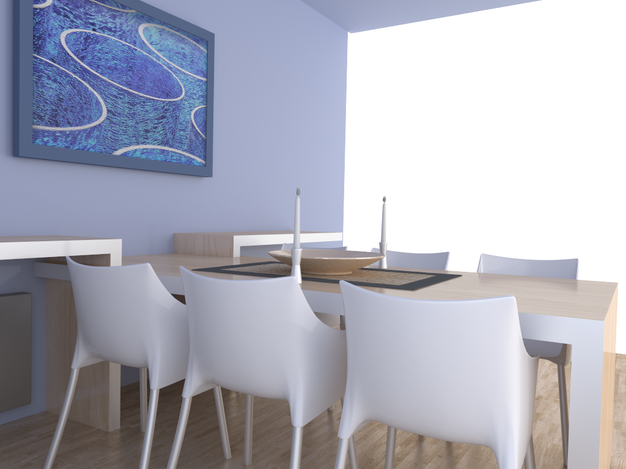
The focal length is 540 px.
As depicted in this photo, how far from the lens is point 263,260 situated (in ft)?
9.44

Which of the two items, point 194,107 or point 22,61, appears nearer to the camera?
point 22,61

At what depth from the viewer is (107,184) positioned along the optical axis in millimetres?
2853

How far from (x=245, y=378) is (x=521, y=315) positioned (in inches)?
31.2

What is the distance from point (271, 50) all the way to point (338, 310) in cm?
289

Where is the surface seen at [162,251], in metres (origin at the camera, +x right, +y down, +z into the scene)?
(-0.89, 0.10, 3.20)

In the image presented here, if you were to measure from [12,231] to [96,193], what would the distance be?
0.47m

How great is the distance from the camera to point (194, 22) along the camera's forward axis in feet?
11.0

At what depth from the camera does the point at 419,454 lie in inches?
86.7

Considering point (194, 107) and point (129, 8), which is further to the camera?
point (194, 107)

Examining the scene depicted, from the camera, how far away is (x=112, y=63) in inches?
109

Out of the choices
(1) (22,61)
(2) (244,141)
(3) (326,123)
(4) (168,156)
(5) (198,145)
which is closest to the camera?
(1) (22,61)

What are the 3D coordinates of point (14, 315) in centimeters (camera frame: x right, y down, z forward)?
(-130, 35, 237)

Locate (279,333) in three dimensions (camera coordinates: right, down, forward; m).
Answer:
(-0.09, 0.28, 1.52)

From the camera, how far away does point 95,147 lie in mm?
2702

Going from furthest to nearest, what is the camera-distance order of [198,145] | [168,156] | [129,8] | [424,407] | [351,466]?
1. [198,145]
2. [168,156]
3. [129,8]
4. [351,466]
5. [424,407]

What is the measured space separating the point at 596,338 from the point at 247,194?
9.35ft

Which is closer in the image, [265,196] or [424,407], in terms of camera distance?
[424,407]

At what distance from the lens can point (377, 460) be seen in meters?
2.14

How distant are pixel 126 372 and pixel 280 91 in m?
2.33

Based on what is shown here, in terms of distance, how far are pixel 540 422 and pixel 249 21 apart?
310cm

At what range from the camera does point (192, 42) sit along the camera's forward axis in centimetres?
325

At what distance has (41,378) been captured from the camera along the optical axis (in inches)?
101
